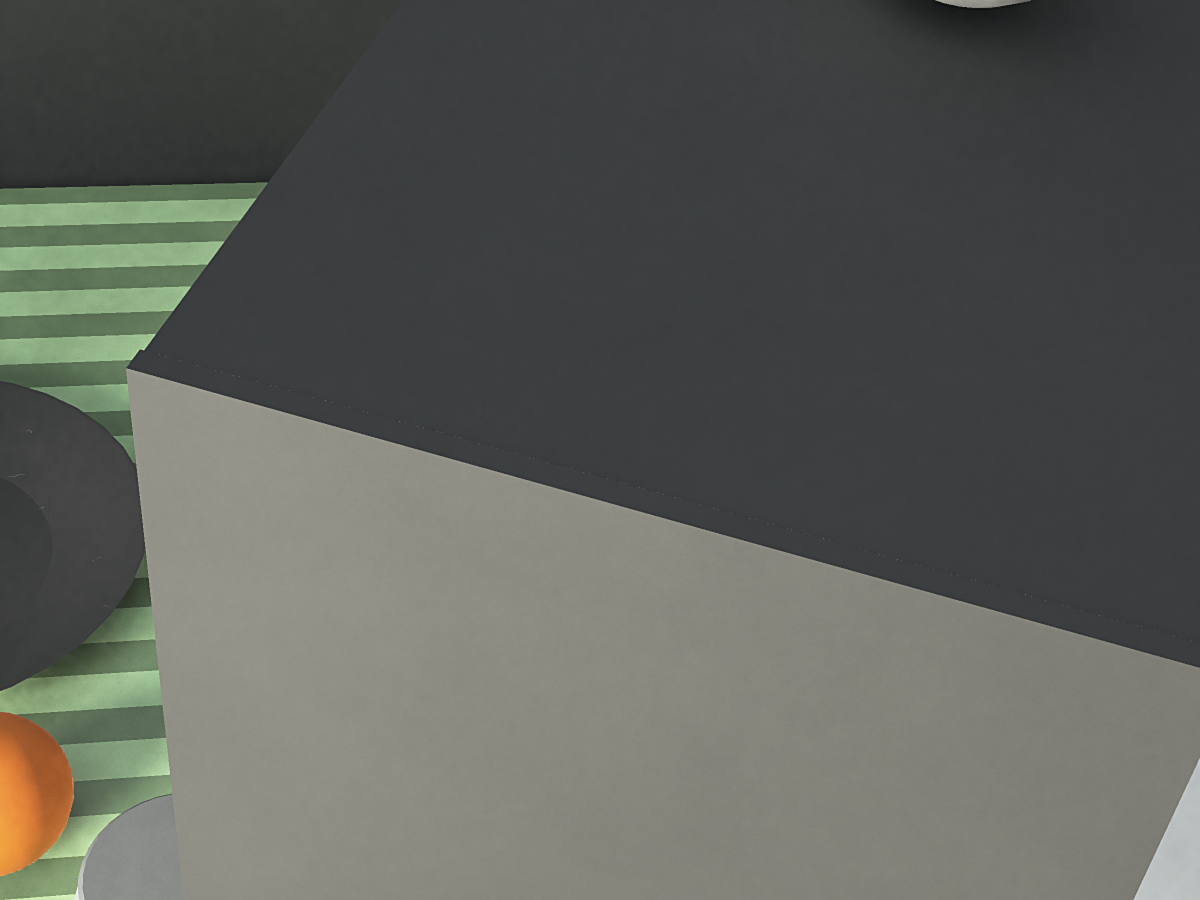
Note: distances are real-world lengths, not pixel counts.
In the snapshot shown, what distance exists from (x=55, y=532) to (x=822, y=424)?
814 millimetres

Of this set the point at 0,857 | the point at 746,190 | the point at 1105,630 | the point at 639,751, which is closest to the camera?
the point at 1105,630

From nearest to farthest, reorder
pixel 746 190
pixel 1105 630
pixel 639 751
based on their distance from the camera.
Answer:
pixel 1105 630 → pixel 639 751 → pixel 746 190

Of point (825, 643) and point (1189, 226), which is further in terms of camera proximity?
point (1189, 226)

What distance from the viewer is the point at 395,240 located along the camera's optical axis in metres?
0.387

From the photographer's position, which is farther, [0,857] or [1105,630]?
[0,857]

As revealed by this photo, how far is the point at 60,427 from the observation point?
1.139m

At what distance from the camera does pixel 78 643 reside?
3.355 ft

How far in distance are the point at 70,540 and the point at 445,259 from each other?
2.490 feet

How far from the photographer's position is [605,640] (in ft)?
1.195

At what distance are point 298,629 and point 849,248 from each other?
0.130 metres

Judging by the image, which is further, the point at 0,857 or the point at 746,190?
the point at 0,857

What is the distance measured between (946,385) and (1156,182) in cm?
8.5

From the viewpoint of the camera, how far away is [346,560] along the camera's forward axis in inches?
14.61

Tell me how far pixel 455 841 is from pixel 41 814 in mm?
551

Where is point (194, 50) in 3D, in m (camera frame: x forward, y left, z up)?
(1.294, 0.259, 0.255)

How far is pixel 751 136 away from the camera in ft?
1.382

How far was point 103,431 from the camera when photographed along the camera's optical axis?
113.2cm

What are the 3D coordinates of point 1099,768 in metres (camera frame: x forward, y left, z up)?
(0.347, -0.086, -0.055)

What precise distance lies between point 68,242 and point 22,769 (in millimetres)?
467

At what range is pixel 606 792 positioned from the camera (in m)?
0.394

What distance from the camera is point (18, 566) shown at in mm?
1081

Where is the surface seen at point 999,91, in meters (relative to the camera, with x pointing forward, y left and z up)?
(0.441, -0.087, 0.078)
